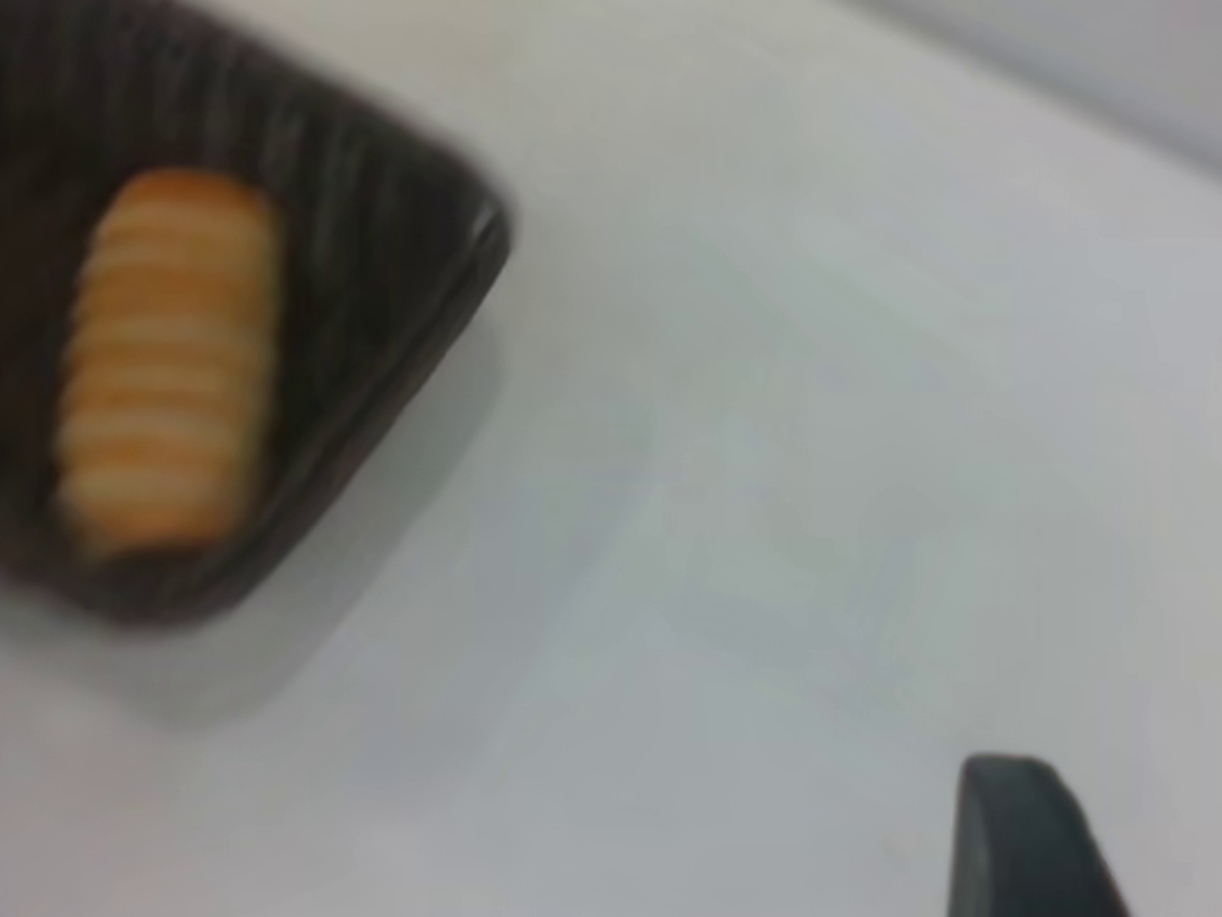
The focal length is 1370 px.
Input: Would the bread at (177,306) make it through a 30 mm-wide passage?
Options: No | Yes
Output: No
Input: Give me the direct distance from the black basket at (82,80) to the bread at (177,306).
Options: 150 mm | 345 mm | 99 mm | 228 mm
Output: 99 mm
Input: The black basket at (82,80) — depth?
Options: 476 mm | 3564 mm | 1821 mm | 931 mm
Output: 476 mm
